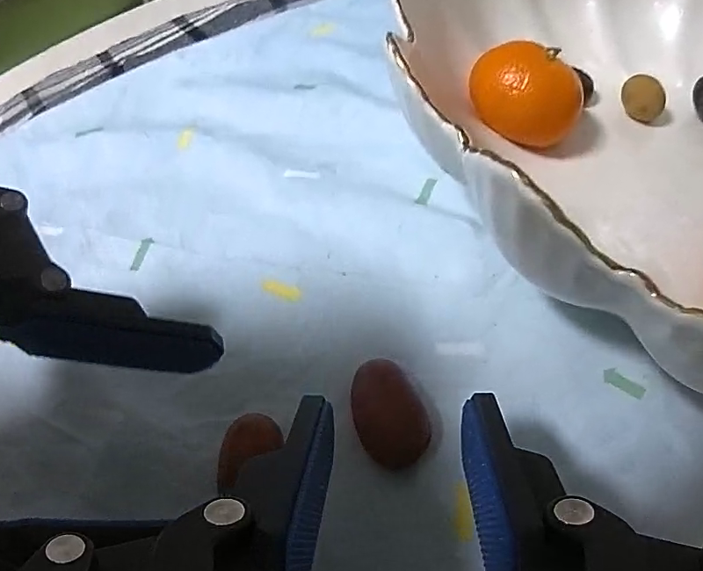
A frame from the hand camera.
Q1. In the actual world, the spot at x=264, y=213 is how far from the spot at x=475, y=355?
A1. 3.8 in

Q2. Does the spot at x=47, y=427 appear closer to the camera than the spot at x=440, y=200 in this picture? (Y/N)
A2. Y

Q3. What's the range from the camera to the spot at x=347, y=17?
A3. 12.0 in

